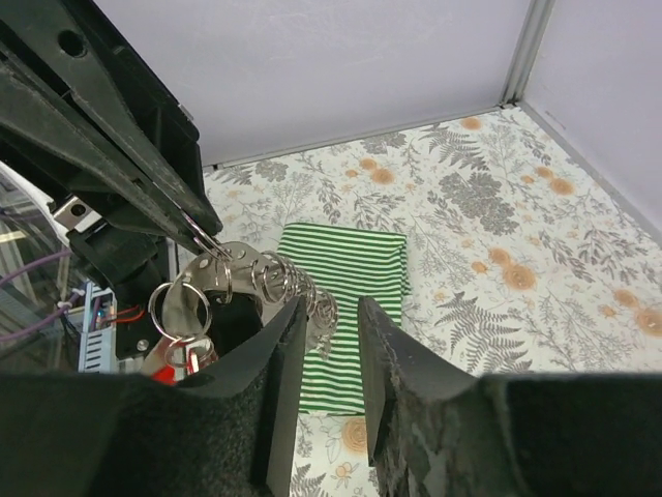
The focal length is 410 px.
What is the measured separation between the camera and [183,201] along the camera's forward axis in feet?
0.453

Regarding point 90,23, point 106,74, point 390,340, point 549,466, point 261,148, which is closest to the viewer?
point 549,466

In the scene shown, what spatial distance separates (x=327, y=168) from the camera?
72.7 cm

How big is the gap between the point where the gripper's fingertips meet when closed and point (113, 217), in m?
0.111

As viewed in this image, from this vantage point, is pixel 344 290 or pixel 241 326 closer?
pixel 241 326

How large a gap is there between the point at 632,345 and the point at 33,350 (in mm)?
990

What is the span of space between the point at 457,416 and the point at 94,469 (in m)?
0.032

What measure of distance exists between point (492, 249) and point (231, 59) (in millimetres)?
517

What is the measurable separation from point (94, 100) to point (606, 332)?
599 millimetres

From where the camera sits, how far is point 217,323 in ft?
0.485

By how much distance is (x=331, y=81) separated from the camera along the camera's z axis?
743mm

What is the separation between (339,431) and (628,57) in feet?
2.267

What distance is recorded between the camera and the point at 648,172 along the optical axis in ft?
2.075

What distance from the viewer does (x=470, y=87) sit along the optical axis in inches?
33.12

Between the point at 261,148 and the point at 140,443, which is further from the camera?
the point at 261,148

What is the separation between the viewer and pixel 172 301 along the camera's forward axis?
0.142 m

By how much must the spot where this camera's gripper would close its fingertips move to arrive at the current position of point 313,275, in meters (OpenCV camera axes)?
(-0.029, 0.013, 0.423)

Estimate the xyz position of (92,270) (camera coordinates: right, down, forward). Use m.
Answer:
(-0.276, 0.020, 0.457)

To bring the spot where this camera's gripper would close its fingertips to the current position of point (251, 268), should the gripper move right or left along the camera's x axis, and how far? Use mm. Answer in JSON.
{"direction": "left", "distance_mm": 30}

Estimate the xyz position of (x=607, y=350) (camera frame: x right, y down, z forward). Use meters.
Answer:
(0.344, 0.122, 0.504)

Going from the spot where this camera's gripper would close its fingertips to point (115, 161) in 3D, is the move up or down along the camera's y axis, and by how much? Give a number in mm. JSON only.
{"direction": "up", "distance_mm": 50}

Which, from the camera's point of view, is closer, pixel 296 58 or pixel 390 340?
pixel 390 340

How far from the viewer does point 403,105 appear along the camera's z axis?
829mm

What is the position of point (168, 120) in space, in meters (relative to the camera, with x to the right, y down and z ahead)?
(-0.077, -0.061, 0.185)

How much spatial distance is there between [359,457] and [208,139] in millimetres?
606

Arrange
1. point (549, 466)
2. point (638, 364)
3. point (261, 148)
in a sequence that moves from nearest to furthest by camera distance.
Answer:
point (549, 466), point (638, 364), point (261, 148)

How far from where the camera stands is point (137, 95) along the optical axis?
0.173 metres
